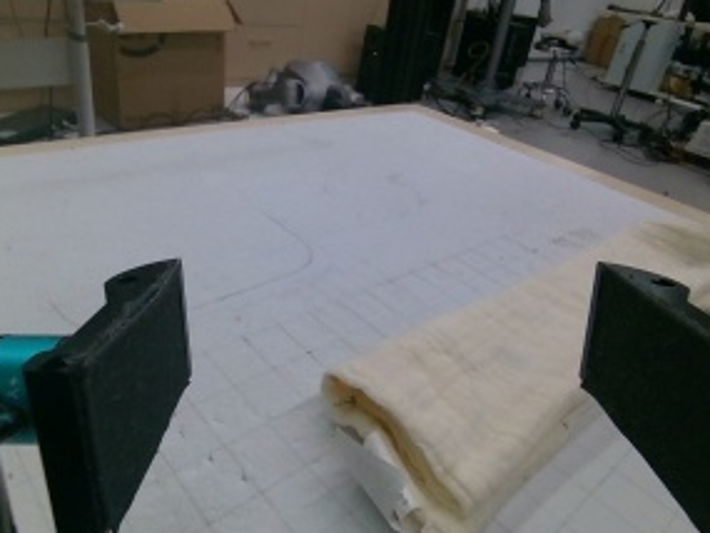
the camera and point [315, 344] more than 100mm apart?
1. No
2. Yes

2

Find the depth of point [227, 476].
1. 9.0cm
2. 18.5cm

2

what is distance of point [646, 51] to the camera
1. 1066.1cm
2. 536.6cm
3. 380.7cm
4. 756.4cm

3

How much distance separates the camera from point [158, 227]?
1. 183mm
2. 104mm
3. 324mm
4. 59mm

3

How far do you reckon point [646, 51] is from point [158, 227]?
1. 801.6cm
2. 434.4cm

2

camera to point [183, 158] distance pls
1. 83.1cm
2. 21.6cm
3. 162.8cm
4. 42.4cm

4

